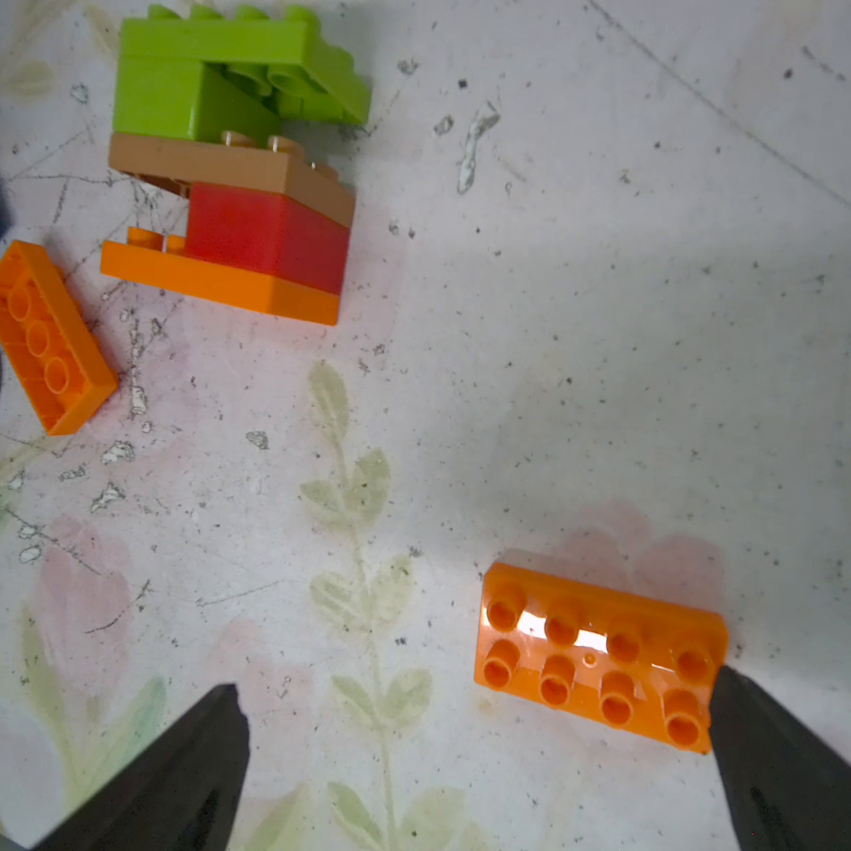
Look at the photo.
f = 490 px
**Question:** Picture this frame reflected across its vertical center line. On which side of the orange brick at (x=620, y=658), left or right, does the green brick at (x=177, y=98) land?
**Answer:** right

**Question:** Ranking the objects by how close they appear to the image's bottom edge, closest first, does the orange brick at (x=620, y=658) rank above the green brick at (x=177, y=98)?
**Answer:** yes

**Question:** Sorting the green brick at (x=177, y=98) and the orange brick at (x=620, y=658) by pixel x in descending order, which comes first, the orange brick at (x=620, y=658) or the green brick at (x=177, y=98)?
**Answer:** the orange brick

